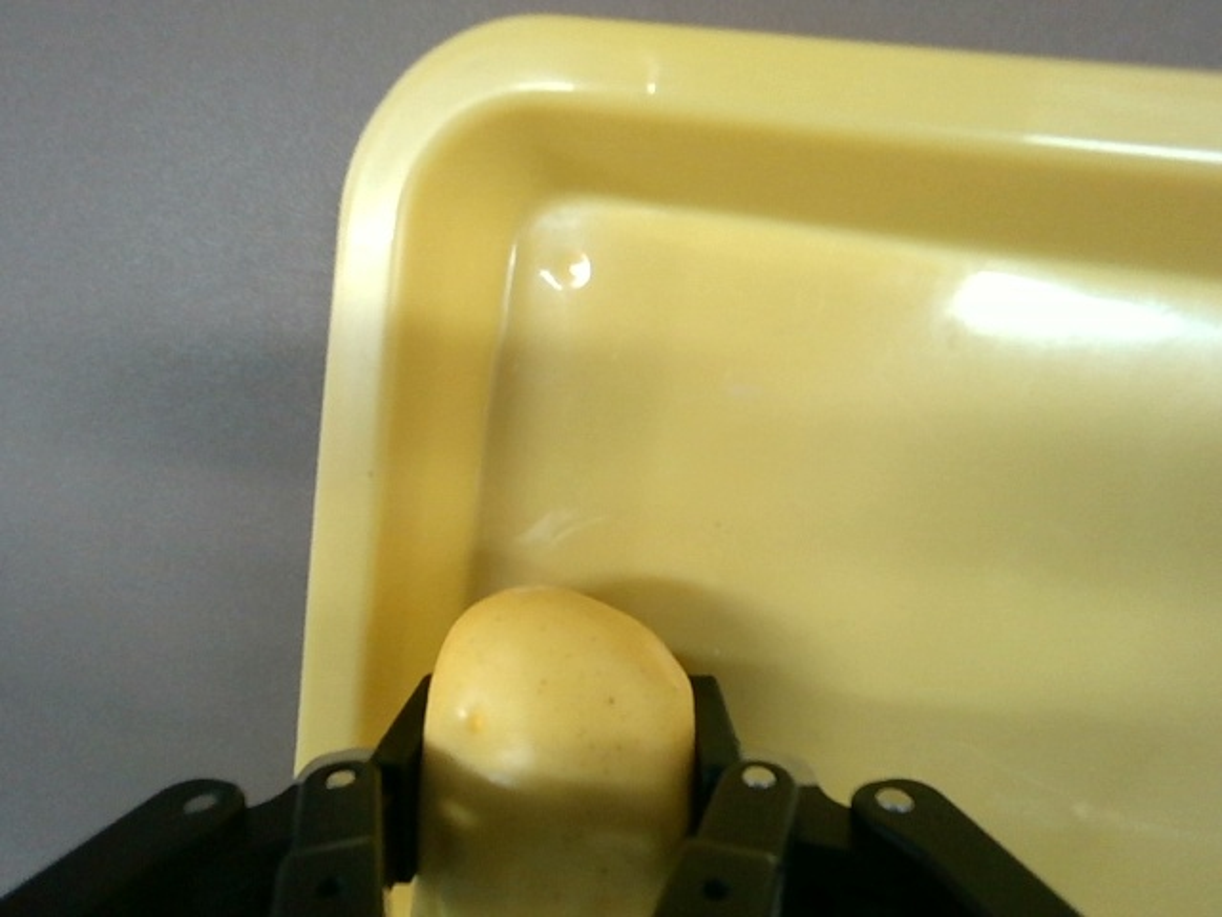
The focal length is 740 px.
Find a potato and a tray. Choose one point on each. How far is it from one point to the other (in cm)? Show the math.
Potato: at (558, 721), depth: about 12.4 cm
Tray: at (799, 348), depth: about 16.3 cm
Offset across the image: about 8.5 cm
Depth offset = 16.3 - 12.4 = 3.9 cm
Straight-line distance = sqrt(offset across the image^2 + depth offset^2) = sqrt(8.5^2 + 3.9^2) = 9.4 cm
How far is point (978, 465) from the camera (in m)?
0.159
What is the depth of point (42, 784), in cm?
22.1
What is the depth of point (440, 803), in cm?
12.5
